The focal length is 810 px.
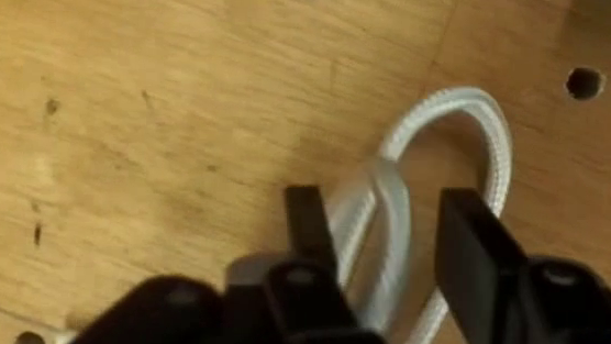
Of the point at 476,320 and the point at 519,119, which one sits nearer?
the point at 476,320

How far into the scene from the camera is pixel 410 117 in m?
0.215

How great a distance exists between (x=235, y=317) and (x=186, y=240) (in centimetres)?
10.9

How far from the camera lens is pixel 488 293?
0.143 meters

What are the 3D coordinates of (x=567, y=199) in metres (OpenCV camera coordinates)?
(0.073, 0.007, 0.234)

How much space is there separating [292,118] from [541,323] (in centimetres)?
12.3

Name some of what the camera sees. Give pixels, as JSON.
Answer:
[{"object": "thin white cord", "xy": [499, 156]}]

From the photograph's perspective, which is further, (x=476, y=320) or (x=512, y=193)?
(x=512, y=193)

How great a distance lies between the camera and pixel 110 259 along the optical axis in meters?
0.232

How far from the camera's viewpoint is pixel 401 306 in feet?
0.772

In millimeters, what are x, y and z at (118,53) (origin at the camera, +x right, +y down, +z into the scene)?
(-54, -34, 226)

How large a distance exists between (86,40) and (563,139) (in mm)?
138

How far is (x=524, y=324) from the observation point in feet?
0.415

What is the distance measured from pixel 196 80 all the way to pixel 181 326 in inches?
4.93

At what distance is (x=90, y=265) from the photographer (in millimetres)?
232

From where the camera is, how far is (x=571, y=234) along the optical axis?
0.772ft

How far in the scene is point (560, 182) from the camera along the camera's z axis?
0.766ft
